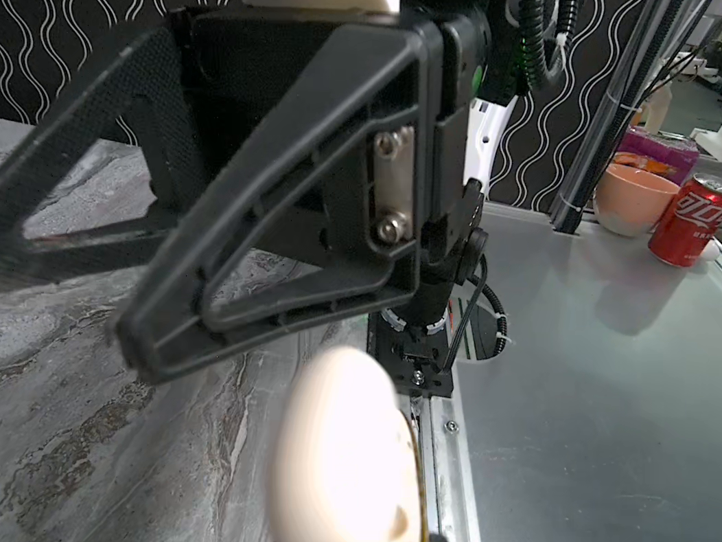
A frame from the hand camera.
please estimate depth for point 412,371
A. 11.3 in
B. 16.7 in
C. 7.6 in
Answer: B.
Looking at this photo, what's the depth of point 184,319?
A. 1.5 in
B. 3.3 in
Answer: B.
Depth to point 16,419, please.
A. 13.2 in
B. 7.1 in
Answer: A.
